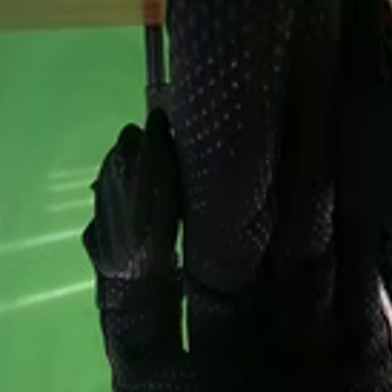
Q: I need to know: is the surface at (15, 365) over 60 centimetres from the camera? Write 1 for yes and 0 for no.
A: 1
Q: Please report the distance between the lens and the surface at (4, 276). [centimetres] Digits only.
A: 118.7
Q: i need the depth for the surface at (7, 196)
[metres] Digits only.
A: 1.163
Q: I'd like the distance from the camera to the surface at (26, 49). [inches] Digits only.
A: 44.2
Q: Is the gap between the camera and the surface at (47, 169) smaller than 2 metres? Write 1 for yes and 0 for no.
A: 1
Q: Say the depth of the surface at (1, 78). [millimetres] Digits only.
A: 1119
